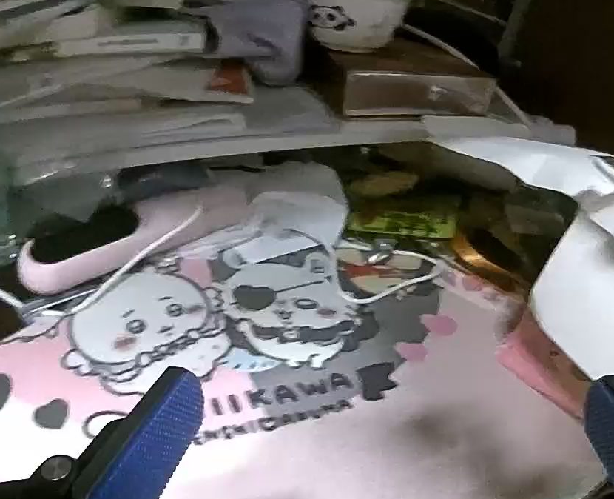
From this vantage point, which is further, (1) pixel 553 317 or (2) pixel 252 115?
(2) pixel 252 115

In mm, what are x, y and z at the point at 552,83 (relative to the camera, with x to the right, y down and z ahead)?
(410, -289, 660)

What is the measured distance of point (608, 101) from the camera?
1.839 feet

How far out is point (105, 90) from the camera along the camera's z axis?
0.311m

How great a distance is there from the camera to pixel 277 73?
15.82 inches

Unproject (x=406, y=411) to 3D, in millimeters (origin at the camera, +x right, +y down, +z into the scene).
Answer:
(58, 99, 262)

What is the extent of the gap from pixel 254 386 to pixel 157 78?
0.242 m

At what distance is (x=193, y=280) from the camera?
0.324 metres

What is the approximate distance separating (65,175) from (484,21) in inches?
30.51

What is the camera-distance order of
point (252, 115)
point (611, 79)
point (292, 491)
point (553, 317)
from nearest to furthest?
point (292, 491), point (553, 317), point (252, 115), point (611, 79)

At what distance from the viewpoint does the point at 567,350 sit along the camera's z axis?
0.728 ft

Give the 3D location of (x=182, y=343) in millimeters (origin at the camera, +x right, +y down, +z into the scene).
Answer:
(-79, 58, 274)

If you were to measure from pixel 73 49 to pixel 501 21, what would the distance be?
77.6 cm

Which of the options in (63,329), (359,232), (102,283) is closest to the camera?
(63,329)

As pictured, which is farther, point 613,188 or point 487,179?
point 487,179

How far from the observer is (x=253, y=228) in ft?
1.249

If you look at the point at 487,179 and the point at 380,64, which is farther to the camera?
the point at 487,179

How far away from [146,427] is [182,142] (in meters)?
0.272

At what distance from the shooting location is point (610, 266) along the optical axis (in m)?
0.206

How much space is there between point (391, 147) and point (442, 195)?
2.92 inches

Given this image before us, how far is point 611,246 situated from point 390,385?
0.160 meters

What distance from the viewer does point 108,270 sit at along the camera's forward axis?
297mm

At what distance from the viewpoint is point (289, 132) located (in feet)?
1.165
